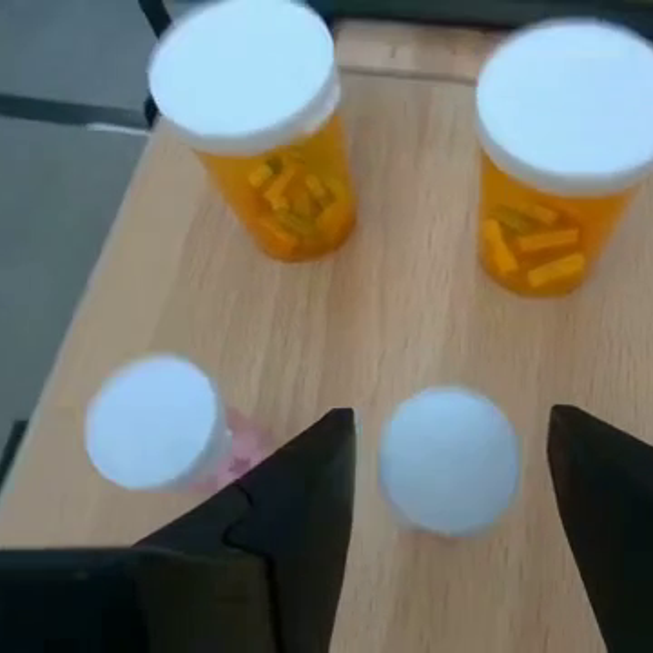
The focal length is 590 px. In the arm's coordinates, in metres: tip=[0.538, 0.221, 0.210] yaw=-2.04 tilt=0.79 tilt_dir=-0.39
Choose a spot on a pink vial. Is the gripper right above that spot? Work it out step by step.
Pink vial: at (171, 441)
Spot straight below the gripper: (452, 434)
Error right in the picture ≈ -0.053 m
Error up in the picture ≈ -0.001 m
Picture right, in the arm's axes = (cos(yaw), sin(yaw)) = (cos(-2.04), sin(-2.04)) = (-0.452, -0.892)
Picture up, in the arm's axes = (-sin(yaw), cos(yaw)) = (0.892, -0.452)
Move = error right × picture right + error up × picture up = -0.053 × (-0.452, -0.892) + (-0.001) × (0.892, -0.452) = (0.023, 0.048) m
New position = tip + move = (0.538, 0.221) + (0.023, 0.048) = (0.561, 0.269) m
Length of the move = √(0.023² + 0.048²) = 0.053 m
Lined up (within 0.02 m)? 0.053 ≥ 0.02, so no
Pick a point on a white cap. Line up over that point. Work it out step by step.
White cap: at (579, 91)
Spot straight below the gripper: (452, 434)
Error right in the picture ≈ 0.031 m
Error up in the picture ≈ 0.074 m
Picture right, in the arm's axes = (cos(yaw), sin(yaw)) = (cos(-2.04), sin(-2.04)) = (-0.452, -0.892)
Picture up, in the arm's axes = (-sin(yaw), cos(yaw)) = (0.892, -0.452)
Move = error right × picture right + error up × picture up = 0.031 × (-0.452, -0.892) + 0.074 × (0.892, -0.452) = (0.052, -0.061) m
New position = tip + move = (0.538, 0.221) + (0.052, -0.061) = (0.590, 0.160) m
Length of the move = √(0.052² + (-0.061)²) = 0.080 m
Lined up to begin with (within 0.02 m)? 0.080 ≥ 0.02, so no
